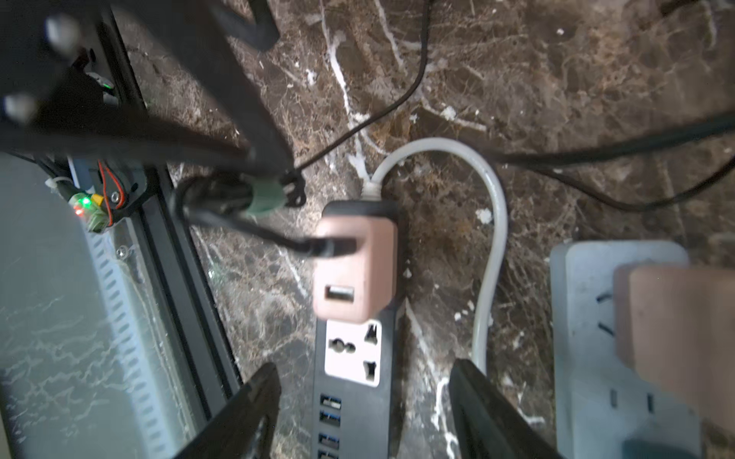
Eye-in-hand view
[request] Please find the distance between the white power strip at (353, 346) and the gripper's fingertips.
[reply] 2.4 in.
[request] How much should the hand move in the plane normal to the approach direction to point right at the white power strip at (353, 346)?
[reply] 0.3 in to the left / 1.6 in down.
